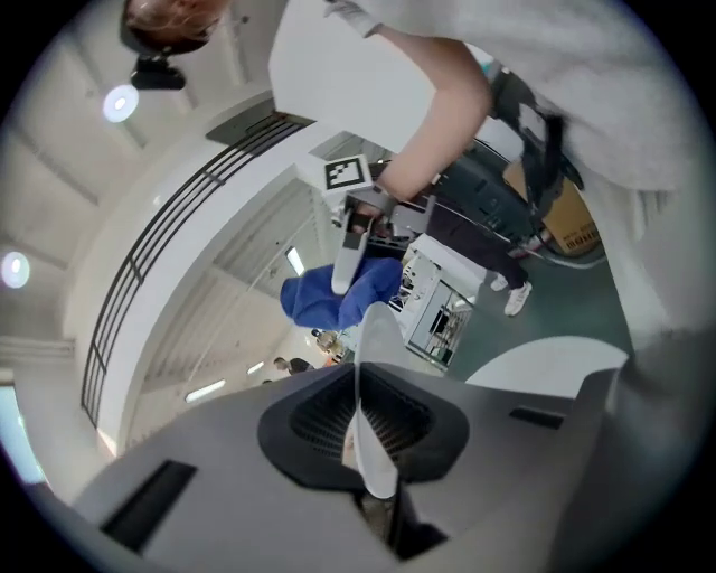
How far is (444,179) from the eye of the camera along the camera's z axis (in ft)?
3.654

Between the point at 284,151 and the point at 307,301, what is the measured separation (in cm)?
225.9

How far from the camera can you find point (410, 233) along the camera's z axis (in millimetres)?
210

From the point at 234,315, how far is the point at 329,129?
3.411m

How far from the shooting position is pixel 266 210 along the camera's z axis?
2.048 metres

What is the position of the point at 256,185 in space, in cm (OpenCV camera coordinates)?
(-101.4, -100.6, 142.8)

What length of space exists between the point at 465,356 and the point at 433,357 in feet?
0.953

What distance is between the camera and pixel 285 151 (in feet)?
5.260

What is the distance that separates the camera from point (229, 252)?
6.108 feet

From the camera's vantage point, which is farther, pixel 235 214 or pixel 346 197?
pixel 235 214

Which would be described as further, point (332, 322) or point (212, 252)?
point (212, 252)

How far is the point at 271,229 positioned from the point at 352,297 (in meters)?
2.721

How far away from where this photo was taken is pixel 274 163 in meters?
1.531

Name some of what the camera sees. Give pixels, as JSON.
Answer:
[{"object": "plate", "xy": [376, 337]}]

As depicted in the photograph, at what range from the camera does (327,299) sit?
19.9cm

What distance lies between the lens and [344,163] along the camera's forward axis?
0.200 m

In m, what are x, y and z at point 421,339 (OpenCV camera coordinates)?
(0.561, 0.485, 1.381)

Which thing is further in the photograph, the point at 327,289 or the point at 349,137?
the point at 349,137
